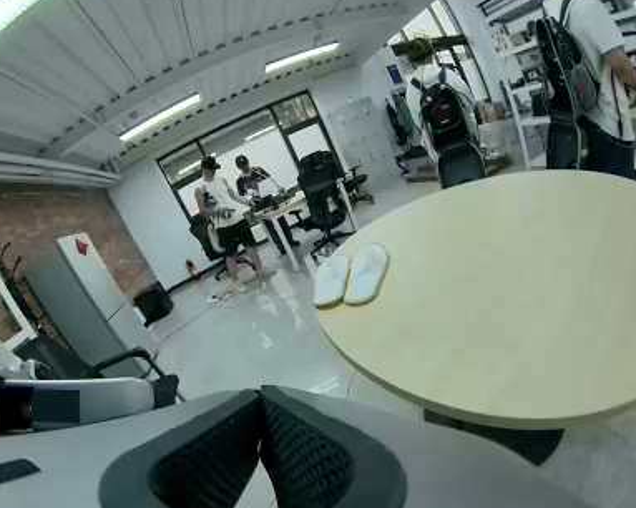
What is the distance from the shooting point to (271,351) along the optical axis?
179.8 cm

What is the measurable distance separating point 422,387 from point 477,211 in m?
0.640

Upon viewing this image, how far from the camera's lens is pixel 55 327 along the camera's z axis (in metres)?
1.478

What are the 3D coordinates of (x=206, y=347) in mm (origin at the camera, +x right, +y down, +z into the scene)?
(-1032, 907, 2138)

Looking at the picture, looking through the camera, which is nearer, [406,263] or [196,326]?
[406,263]

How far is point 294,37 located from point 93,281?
3874mm

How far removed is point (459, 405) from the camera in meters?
0.273

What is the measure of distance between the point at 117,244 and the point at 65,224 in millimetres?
1184

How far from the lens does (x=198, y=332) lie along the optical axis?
247.9 cm

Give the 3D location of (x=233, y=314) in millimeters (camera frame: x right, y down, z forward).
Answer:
(-918, 675, 2610)

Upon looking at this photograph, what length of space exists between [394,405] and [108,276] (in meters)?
2.680

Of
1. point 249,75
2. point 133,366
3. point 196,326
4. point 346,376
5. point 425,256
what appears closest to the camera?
point 425,256

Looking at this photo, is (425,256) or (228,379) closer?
(425,256)

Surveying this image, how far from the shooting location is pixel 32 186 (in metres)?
1.771

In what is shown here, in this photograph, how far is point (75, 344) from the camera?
5.160ft

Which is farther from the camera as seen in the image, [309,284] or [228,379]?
[309,284]

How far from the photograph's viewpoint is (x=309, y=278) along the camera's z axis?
107.04 inches

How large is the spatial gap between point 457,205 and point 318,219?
2045 millimetres

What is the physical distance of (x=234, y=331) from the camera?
2.250 meters

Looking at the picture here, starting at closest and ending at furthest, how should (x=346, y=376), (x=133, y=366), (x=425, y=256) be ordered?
(x=425, y=256) → (x=346, y=376) → (x=133, y=366)

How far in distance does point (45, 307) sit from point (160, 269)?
299.7 centimetres

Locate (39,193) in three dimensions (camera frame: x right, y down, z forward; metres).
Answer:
(-3.352, -0.811, 1.871)

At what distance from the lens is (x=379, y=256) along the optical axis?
67.7 centimetres
